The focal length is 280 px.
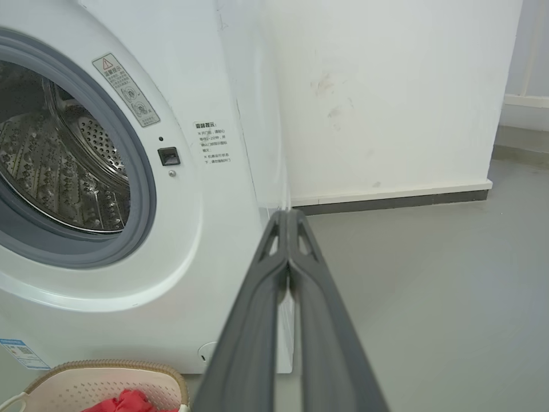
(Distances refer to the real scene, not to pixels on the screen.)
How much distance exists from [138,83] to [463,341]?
2.410 ft

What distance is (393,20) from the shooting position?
0.74 meters

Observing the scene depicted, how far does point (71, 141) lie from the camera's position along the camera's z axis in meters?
0.77

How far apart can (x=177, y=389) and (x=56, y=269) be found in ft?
0.94

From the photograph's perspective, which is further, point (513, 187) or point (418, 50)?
point (513, 187)

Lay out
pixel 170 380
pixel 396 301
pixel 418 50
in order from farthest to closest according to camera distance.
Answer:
pixel 418 50
pixel 396 301
pixel 170 380

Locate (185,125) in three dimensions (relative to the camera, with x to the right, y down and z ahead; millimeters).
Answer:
(-97, -88, 308)

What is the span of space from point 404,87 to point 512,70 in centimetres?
79.7

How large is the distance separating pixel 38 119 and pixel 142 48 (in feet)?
1.96

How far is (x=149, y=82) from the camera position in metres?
0.30

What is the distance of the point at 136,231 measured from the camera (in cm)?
41.3

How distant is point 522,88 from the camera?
3.900ft

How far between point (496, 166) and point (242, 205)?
4.229 feet

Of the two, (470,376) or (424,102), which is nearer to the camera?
(470,376)

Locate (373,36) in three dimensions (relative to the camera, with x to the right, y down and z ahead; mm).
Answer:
(277, -477, 770)

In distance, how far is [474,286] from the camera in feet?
2.23

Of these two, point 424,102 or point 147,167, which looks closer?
point 147,167

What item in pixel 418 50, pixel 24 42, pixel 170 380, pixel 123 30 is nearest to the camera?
pixel 123 30

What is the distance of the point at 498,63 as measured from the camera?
2.492ft

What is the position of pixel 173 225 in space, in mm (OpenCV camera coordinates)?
(-144, 27, 407)

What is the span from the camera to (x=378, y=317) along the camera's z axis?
656 mm

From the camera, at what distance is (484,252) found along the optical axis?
766mm

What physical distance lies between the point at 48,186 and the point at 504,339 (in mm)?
1072
